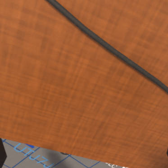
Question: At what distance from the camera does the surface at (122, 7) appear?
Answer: approximately 0.101 m

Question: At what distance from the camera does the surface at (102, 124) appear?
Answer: approximately 0.145 m

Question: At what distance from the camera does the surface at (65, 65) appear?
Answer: approximately 0.119 m

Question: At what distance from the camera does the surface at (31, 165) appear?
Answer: approximately 0.175 m

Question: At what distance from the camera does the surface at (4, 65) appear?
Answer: approximately 0.121 m

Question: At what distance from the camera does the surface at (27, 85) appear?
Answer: approximately 0.128 m

